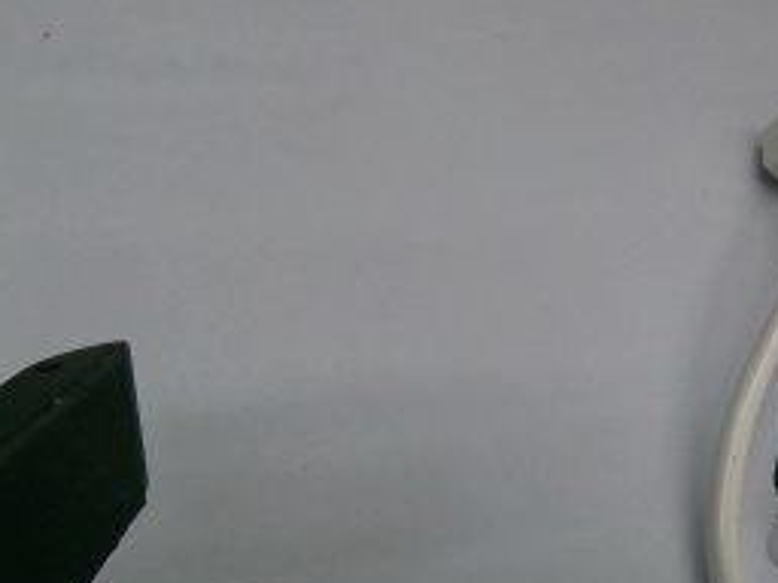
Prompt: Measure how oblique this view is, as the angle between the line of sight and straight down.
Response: 41 deg

